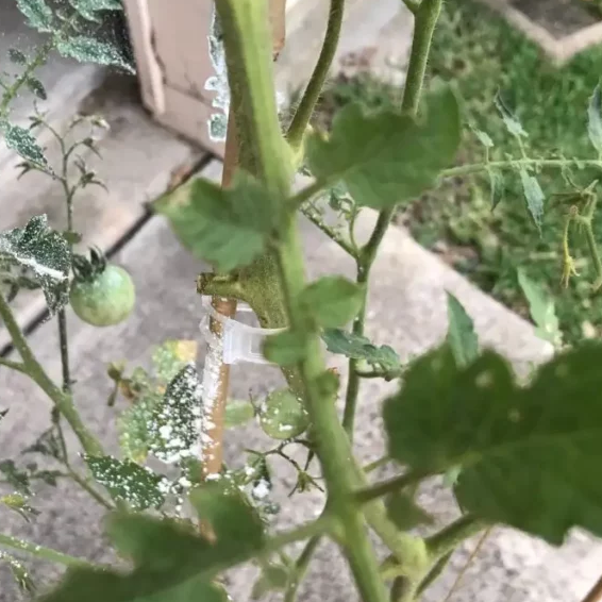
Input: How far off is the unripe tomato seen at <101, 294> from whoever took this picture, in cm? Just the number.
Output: 73.7
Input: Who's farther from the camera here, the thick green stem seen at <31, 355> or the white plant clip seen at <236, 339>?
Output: thick green stem
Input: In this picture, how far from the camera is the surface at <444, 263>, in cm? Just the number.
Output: 99.1
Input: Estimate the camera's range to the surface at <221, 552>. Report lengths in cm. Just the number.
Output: 30.8
